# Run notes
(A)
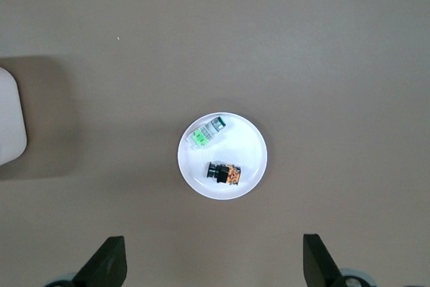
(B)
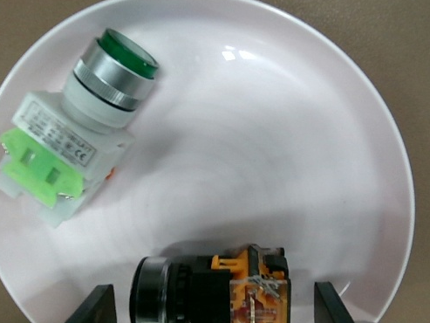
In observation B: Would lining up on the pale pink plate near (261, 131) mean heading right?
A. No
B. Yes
B
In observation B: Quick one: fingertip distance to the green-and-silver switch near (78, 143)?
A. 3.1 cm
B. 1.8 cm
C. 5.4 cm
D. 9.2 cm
D
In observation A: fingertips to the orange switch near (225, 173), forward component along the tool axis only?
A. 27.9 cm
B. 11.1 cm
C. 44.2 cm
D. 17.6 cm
C
